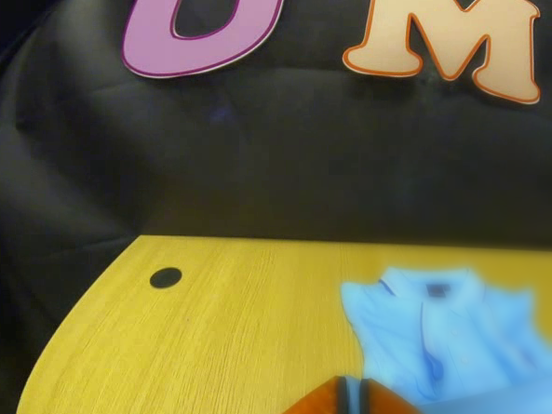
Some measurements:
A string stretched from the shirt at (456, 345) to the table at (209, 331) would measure 288 mm.
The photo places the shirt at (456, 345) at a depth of 247 mm.
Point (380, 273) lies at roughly 405 mm from the camera.
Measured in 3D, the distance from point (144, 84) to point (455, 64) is 452 mm.
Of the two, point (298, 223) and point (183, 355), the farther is point (298, 223).
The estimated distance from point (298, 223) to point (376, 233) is 133 mm.
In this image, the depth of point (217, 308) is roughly 357 mm.
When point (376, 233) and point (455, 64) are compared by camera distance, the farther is point (376, 233).
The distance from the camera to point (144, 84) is 397 mm.
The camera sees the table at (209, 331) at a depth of 318 mm.
